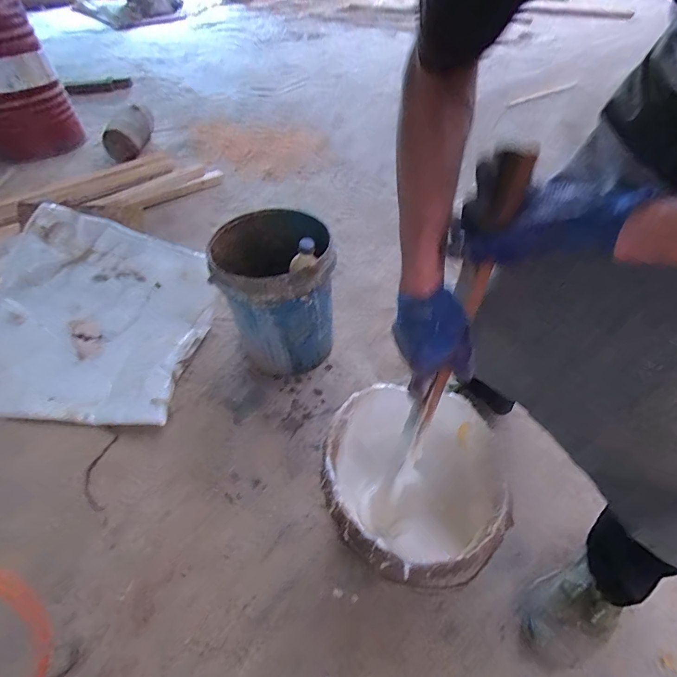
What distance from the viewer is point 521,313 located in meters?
0.547

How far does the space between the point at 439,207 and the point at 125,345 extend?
1166 millimetres

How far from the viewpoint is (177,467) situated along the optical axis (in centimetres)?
92.5

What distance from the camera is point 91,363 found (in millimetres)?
1166

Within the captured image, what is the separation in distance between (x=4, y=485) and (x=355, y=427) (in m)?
0.910

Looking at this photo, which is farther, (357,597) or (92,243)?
(92,243)

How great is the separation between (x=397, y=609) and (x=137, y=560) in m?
0.556

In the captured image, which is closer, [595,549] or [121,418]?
[595,549]

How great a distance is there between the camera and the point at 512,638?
2.211 feet

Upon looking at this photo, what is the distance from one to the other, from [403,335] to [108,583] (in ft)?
2.705

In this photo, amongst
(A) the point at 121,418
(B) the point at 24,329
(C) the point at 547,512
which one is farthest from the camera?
(B) the point at 24,329

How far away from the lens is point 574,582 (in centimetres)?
67.9

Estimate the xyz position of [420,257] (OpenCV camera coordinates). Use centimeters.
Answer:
(8.8, -8.6, 39.2)

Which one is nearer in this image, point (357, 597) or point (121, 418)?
point (357, 597)

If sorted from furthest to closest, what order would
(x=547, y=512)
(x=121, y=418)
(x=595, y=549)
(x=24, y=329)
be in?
1. (x=24, y=329)
2. (x=121, y=418)
3. (x=547, y=512)
4. (x=595, y=549)

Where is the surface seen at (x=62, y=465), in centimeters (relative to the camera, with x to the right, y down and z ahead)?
(-69.4, 32.1, 92.8)

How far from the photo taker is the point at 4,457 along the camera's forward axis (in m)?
0.958

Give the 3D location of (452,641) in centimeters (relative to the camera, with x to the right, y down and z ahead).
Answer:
(21.0, 55.9, 68.0)

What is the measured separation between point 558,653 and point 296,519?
1.770 ft

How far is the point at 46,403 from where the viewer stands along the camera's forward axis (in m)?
1.080

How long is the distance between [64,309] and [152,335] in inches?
10.44

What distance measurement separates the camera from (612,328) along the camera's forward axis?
469mm

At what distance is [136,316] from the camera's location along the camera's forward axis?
1244mm
